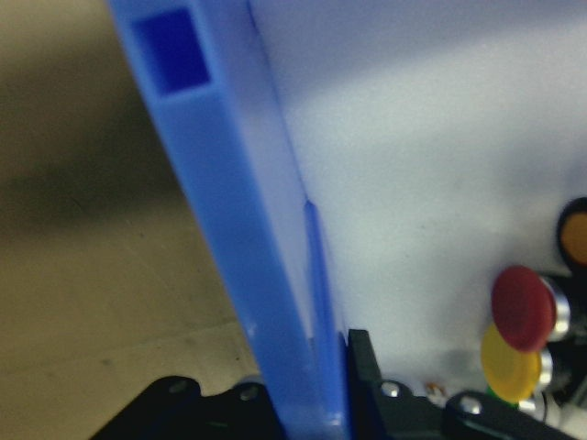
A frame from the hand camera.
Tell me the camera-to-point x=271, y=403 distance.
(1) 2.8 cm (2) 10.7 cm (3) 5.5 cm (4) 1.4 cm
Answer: 2
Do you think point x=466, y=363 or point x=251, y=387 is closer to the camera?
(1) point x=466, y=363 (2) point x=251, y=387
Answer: 2
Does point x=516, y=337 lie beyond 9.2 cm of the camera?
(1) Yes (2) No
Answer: 1
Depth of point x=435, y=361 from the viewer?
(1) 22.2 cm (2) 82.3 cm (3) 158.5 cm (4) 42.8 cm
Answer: 1
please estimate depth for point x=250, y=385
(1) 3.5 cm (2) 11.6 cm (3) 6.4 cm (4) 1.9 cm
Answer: 2
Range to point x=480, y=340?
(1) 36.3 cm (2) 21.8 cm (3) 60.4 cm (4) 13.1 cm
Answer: 2
